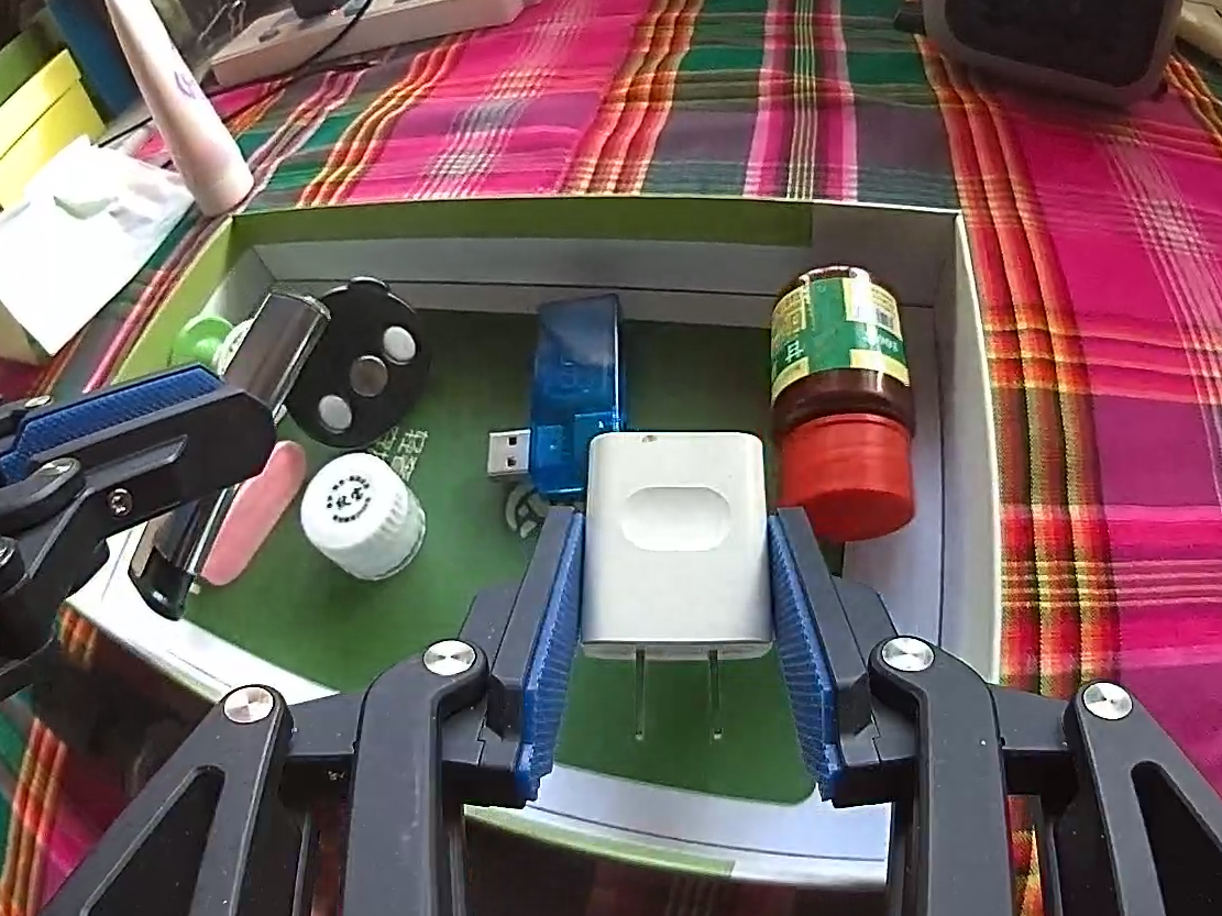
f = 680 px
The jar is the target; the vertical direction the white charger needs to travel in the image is up.
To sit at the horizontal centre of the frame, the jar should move left.
